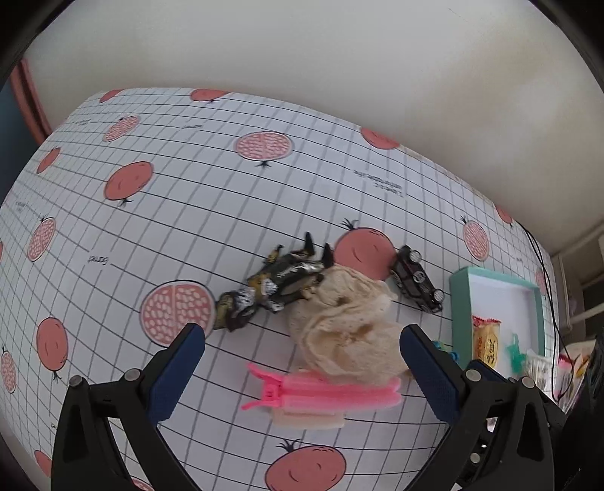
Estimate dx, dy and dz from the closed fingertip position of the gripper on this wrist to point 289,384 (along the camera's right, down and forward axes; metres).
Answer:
(-0.007, 0.043, 0.000)

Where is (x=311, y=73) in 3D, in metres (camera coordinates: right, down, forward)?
(0.018, -0.314, 0.298)

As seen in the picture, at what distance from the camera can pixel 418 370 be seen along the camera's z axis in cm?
8.0

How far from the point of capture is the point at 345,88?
308mm

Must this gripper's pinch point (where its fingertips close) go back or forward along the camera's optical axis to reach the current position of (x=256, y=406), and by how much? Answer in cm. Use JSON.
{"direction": "forward", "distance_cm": 2.9}

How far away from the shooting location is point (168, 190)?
0.22m

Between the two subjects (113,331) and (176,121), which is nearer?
(113,331)

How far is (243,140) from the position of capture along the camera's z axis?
0.26 m

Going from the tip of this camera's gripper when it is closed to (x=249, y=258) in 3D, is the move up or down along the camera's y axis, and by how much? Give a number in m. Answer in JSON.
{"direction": "up", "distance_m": 0.036}

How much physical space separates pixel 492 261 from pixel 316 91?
15.79 inches

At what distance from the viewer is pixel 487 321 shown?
19.7 cm

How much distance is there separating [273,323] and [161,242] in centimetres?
13.3

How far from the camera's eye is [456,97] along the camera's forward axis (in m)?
0.24

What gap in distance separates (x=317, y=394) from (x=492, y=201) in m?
0.48

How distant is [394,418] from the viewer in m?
0.17

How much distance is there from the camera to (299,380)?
13.3cm

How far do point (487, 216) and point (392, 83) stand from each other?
0.904 feet

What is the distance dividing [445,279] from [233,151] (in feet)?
0.98

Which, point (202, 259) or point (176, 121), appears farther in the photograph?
point (176, 121)

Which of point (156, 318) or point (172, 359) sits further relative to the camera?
point (156, 318)

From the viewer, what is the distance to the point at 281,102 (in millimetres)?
311

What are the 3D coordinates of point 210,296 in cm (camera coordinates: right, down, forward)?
(-7.7, 3.1, 18.8)

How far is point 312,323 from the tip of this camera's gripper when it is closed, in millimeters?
29

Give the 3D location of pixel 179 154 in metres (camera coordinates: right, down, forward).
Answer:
(-0.152, -0.132, 0.241)

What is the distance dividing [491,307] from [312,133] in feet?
1.09

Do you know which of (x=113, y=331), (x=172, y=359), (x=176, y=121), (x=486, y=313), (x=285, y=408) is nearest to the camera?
(x=172, y=359)

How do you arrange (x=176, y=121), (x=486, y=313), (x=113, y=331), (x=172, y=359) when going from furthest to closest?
(x=176, y=121) > (x=486, y=313) > (x=113, y=331) > (x=172, y=359)
